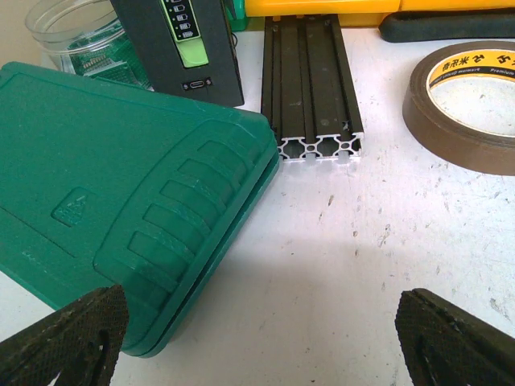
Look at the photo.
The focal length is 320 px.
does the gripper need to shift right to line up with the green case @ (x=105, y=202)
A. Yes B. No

B. No

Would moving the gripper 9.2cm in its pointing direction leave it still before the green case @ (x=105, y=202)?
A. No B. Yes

A. No

